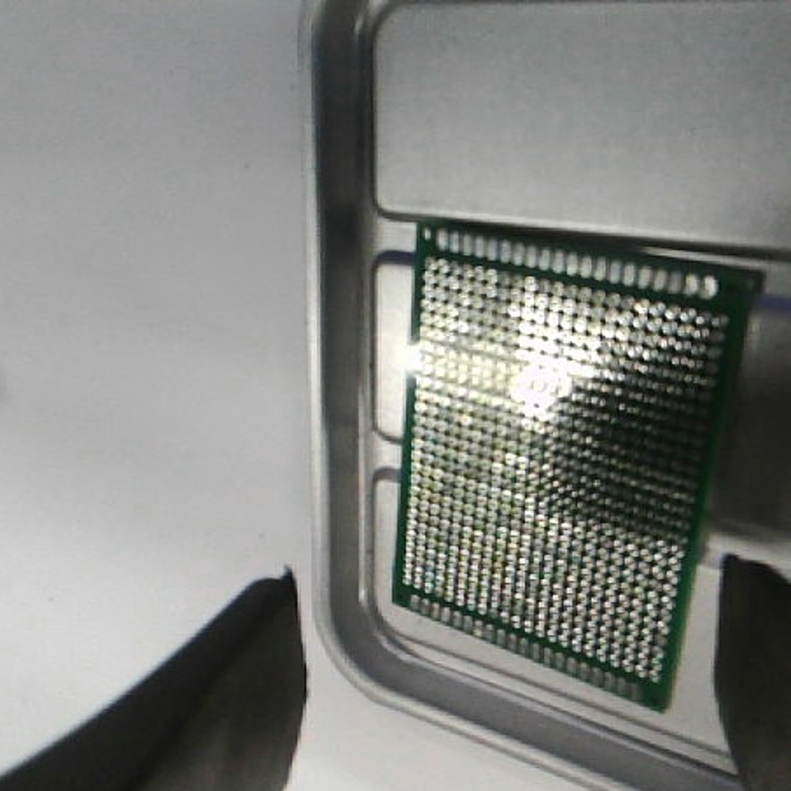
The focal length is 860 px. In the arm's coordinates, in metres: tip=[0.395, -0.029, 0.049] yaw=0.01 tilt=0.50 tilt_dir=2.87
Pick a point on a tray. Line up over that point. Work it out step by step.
Tray: pixel (335, 525)
Where the gripper would land: (617, 533)
Offset right in the image ≈ -0.061 m
Offset up in the image ≈ -0.008 m
Image right, in the arm's axes = (cos(yaw), sin(yaw)) = (cos(0.01), sin(0.01)) = (1.000, 0.010)
Image up, in the arm's axes = (-sin(yaw), cos(yaw)) = (-0.010, 1.000)
Move = offset right * image right + offset up * image up = -0.061 * (1.000, 0.010) + (-0.008) * (-0.010, 1.000) = (-0.061, -0.009) m
Goal = tip + move = (0.395, -0.029) + (-0.061, -0.009) = (0.334, -0.038) m
Distance to move = sqrt((-0.061)^2 + (-0.009)^2) = 0.062 m
Lined up already (within 0.02 m)? 0.062 >= 0.02, so no
